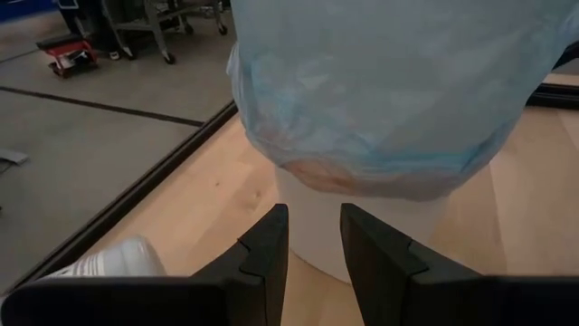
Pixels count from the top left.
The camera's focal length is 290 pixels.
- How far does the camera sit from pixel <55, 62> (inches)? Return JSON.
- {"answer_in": 123.8}
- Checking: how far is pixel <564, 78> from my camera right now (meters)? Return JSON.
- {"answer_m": 0.628}
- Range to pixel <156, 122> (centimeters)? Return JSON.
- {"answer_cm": 219.0}
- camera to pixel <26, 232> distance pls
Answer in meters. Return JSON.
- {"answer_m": 1.432}
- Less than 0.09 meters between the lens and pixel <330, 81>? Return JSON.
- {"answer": false}
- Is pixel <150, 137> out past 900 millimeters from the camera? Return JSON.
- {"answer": true}
